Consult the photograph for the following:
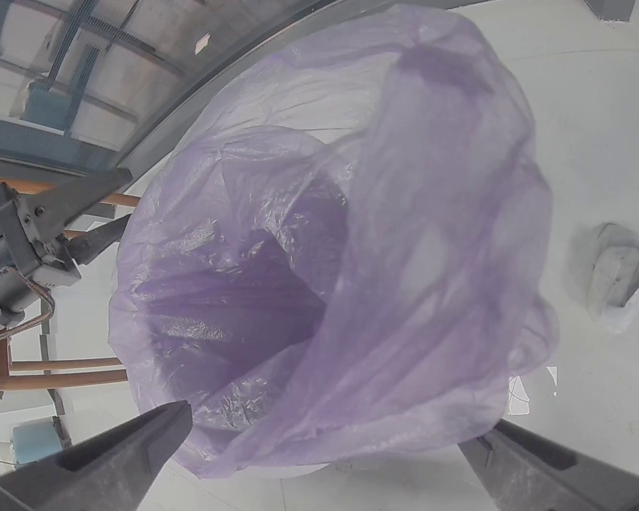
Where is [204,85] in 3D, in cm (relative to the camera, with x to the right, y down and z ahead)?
(-26.7, -40.3, 54.1)

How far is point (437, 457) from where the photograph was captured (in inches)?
10.90

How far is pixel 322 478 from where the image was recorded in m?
0.360

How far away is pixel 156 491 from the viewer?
64.3 cm

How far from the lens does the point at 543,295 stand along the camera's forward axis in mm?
246

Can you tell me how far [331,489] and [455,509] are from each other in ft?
0.672

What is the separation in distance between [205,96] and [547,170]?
0.663 metres

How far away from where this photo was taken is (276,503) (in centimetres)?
40.4

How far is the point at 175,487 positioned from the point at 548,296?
104.1cm

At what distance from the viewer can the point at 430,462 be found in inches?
11.01

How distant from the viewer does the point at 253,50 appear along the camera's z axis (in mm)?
466

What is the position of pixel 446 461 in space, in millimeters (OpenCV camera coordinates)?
(170, 268, 270)

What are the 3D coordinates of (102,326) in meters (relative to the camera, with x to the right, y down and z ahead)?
(-0.847, 0.262, 0.834)

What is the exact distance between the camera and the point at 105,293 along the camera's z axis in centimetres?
83.0

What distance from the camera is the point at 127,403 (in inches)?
29.57
